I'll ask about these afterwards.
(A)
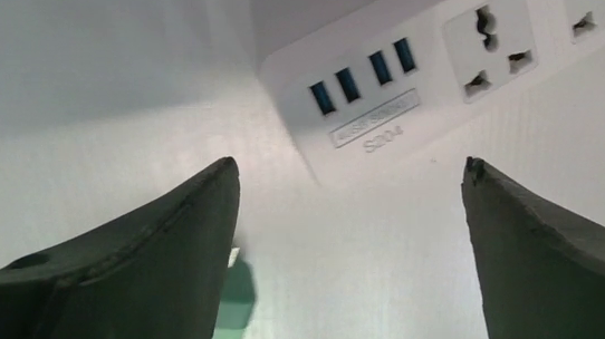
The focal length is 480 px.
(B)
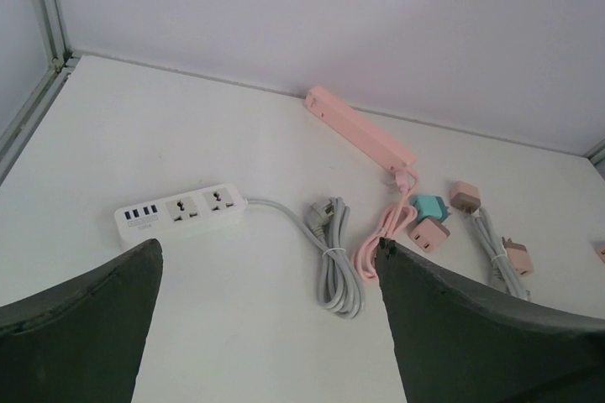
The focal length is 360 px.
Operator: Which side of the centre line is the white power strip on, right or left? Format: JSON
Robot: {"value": "left"}
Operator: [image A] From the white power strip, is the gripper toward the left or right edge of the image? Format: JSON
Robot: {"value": "left"}
